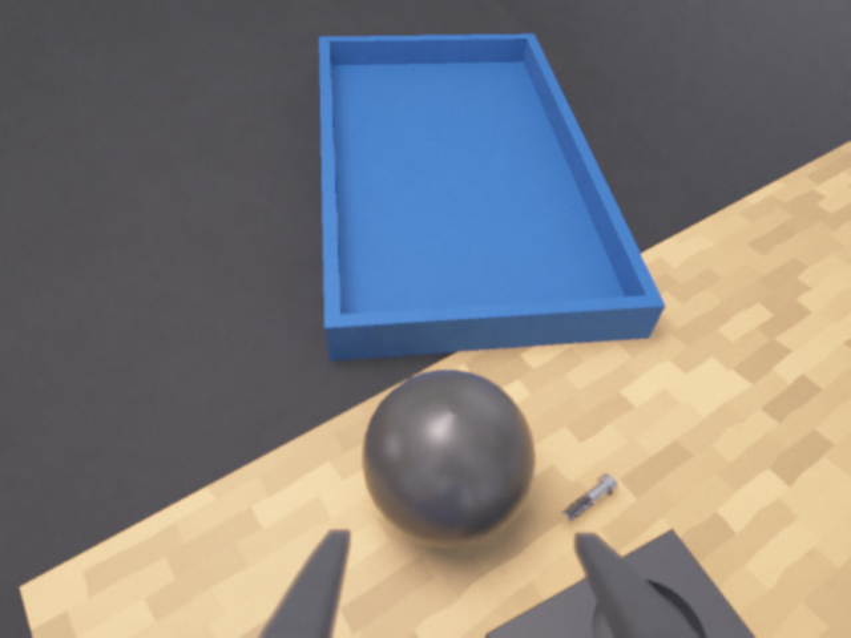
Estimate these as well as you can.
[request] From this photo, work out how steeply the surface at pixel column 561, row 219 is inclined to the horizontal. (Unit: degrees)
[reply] Roughly 0 deg.
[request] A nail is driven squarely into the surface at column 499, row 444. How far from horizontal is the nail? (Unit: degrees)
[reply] Roughly 55 deg.
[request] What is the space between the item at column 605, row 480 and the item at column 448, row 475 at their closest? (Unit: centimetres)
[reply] Roughly 2.0 centimeters.
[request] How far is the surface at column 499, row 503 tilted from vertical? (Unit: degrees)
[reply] Roughly 26 deg.
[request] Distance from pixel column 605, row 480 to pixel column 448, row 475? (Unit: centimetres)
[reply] Roughly 7.7 centimeters.
